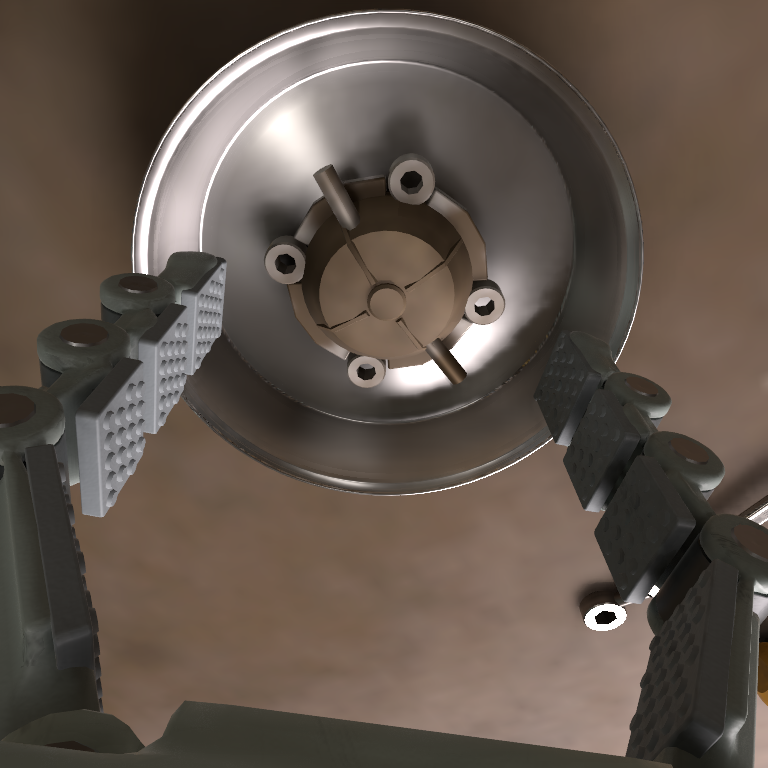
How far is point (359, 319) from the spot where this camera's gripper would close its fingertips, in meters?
0.04

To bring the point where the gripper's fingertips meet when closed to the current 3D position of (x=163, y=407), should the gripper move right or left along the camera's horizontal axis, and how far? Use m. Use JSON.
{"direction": "left", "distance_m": 0.046}

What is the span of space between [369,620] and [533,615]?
3.47 inches

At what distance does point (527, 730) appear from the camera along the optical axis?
0.37 metres

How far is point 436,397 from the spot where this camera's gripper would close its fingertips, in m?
0.08

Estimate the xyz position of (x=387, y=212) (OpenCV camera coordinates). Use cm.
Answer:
(0.1, -5.1, 17.4)

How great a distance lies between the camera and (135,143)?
7.48 inches

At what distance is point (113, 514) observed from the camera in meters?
0.28

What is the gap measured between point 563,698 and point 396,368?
258mm

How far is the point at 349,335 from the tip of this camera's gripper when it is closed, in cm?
3.9

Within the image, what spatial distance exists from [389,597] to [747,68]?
10.51 inches

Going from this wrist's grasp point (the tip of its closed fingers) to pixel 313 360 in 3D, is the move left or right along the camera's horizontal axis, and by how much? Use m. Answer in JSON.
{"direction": "left", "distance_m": 0.028}

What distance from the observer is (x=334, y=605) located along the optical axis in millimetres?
308

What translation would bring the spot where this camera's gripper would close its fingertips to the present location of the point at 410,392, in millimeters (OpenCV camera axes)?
(9, 12, 75)

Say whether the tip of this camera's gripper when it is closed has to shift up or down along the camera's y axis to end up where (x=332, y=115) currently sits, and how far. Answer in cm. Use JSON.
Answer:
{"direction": "up", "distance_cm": 7.2}

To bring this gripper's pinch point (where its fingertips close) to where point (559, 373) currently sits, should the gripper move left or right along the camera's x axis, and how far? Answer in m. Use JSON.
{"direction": "right", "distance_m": 0.045}

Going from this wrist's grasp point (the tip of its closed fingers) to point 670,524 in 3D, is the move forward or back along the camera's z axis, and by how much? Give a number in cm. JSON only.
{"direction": "back", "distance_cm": 5.0}

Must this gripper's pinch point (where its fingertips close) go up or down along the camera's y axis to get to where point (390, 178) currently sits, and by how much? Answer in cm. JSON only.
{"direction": "up", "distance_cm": 5.2}

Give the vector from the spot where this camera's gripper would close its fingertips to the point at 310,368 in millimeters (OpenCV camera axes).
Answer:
(-29, 3, 70)

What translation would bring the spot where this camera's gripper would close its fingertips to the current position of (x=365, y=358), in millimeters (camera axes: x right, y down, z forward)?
(-8, 0, 54)
